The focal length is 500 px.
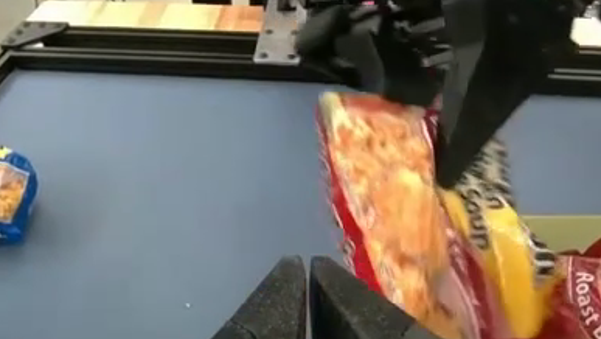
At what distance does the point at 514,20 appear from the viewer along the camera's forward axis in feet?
0.668

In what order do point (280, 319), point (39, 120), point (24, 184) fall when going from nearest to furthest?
1. point (280, 319)
2. point (24, 184)
3. point (39, 120)

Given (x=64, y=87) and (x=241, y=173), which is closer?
(x=241, y=173)

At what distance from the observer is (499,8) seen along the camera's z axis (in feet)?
0.652

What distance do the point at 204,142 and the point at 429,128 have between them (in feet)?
0.973

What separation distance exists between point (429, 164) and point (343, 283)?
120mm

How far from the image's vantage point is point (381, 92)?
0.242 metres

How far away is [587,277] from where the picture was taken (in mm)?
298

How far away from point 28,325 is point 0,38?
98.64 inches

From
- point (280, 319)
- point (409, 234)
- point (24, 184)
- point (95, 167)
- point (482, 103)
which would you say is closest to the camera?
point (280, 319)

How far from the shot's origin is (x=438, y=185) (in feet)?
0.656

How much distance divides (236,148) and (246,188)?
2.11 inches

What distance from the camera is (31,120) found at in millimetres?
484

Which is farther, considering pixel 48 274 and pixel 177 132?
pixel 177 132

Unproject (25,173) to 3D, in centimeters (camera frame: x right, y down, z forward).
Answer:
(-21.4, 0.3, 37.4)

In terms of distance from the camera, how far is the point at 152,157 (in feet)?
1.476

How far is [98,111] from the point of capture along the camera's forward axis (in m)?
0.499

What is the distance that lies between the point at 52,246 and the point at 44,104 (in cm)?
19.9

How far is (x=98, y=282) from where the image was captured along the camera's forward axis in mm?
349

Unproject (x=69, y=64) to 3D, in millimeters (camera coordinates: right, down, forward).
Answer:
(-261, -118, 551)

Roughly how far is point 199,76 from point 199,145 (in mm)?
116

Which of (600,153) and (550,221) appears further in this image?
(600,153)

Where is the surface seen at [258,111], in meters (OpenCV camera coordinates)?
(-0.043, -0.058, 0.508)
